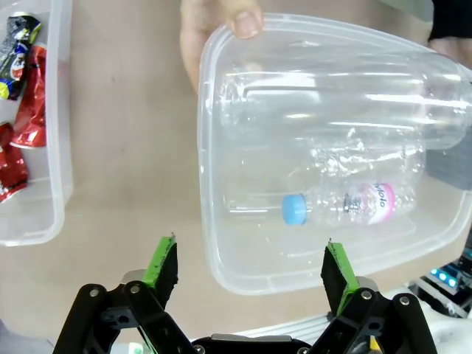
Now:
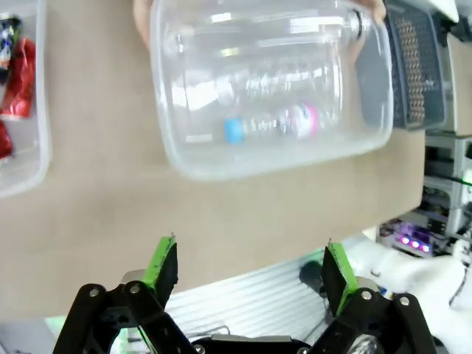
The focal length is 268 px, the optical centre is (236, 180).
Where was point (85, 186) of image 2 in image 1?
[111, 226]
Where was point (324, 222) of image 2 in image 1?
[367, 277]
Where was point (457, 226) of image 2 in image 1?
out of view
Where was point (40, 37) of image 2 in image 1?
[61, 41]
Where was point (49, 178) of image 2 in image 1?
[69, 212]
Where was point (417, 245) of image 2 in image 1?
[443, 277]
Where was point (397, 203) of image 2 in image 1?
[442, 256]
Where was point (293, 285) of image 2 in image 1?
[320, 323]
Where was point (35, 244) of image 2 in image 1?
[53, 275]
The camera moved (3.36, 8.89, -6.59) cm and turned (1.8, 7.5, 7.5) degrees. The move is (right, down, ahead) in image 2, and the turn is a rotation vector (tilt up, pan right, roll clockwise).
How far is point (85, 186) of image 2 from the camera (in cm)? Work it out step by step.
Match in image 1: (111, 226)
Lens distortion: too large to triangulate
Estimated depth ≈ 37.5 cm
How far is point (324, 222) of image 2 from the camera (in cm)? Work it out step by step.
Match in image 1: (367, 277)
Lens distortion: too large to triangulate
Estimated depth ≈ 57.1 cm
